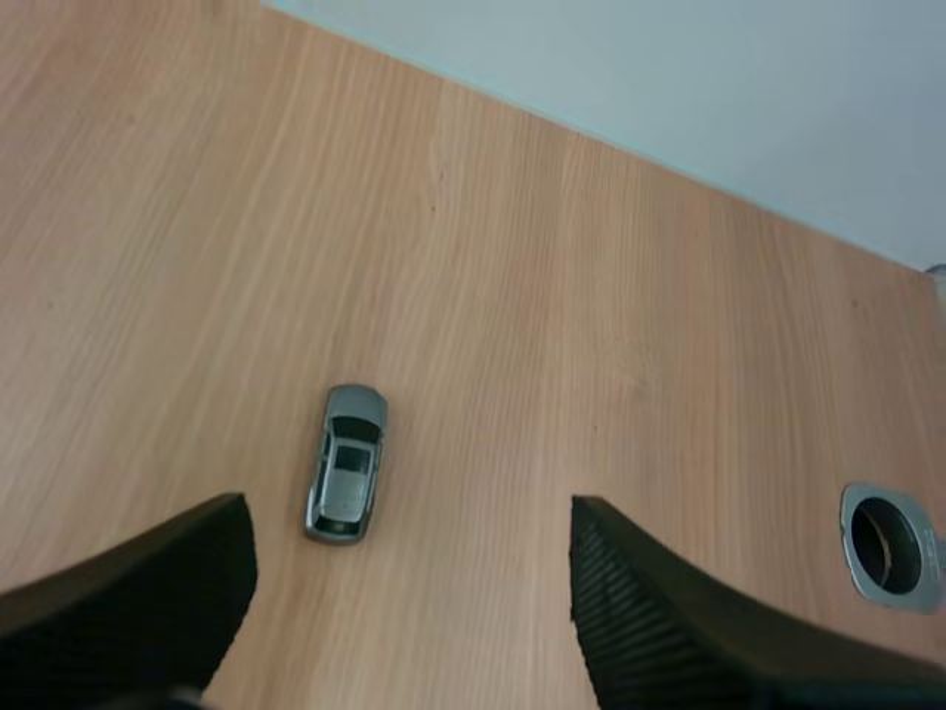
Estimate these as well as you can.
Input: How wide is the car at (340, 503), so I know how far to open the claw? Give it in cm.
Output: To grasp the car at (340, 503), the gripper must open about 2.5 centimetres.
